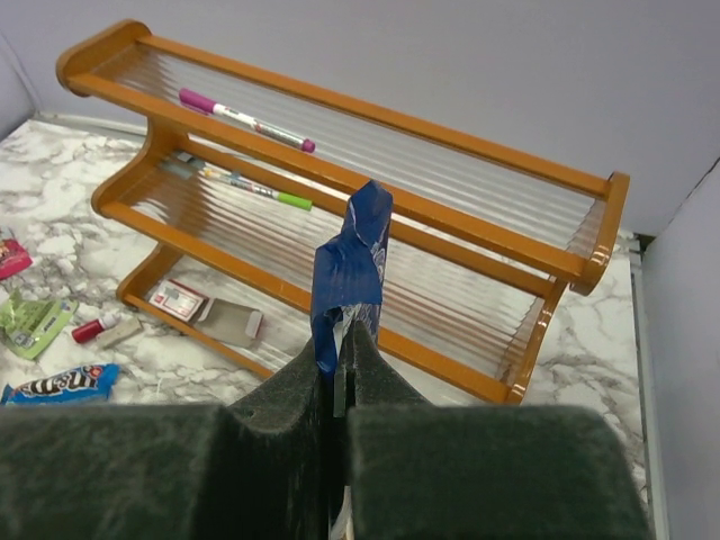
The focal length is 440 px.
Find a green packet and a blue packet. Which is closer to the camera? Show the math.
Green packet: pixel (30, 323), depth ≈ 56.9 cm
Blue packet: pixel (349, 272), depth ≈ 13.7 cm
Depths: 13.7 < 56.9
Answer: blue packet
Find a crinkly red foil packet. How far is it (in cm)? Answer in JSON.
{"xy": [16, 259], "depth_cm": 64.0}
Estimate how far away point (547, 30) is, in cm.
51.8
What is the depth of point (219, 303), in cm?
58.9
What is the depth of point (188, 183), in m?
0.54
